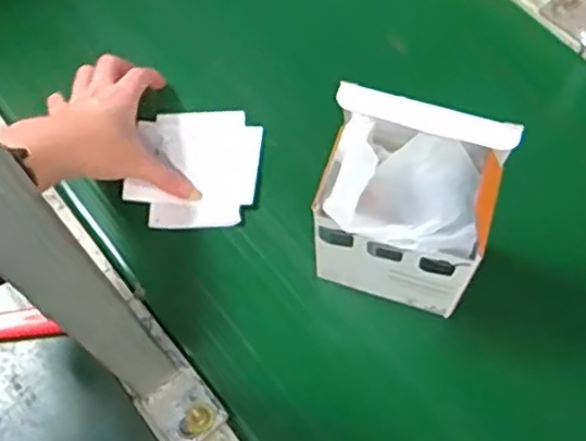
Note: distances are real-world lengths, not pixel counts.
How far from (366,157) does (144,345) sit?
16.3 centimetres

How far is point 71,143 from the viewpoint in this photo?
433mm

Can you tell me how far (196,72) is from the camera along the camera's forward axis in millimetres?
757

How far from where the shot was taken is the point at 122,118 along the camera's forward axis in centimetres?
48.5

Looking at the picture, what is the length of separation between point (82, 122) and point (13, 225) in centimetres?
20.9

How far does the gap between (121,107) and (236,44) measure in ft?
0.947

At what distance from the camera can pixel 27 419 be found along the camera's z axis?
455mm

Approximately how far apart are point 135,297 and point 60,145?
12.1 centimetres

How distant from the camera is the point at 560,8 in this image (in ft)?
1.870

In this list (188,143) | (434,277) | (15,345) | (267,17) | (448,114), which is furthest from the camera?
(267,17)

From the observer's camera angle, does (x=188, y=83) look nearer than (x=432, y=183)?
No

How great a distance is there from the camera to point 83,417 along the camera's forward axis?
1.488 ft

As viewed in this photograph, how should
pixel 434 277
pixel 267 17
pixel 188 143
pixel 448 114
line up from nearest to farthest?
pixel 448 114 < pixel 434 277 < pixel 188 143 < pixel 267 17

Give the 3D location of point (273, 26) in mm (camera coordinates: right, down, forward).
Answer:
(-21, -209, 740)

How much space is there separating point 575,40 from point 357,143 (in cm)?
29.9

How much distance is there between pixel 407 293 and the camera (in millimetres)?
465

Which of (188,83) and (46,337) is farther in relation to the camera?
(188,83)

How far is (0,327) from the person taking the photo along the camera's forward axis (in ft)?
1.568

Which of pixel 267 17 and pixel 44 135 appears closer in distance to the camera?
pixel 44 135

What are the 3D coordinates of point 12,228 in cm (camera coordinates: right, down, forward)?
(-9.8, 0.3, 24.5)

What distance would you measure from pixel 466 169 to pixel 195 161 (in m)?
0.247

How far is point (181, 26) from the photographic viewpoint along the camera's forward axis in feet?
2.433

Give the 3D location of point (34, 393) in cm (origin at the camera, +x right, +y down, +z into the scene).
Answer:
(-17.1, 11.4, 46.3)
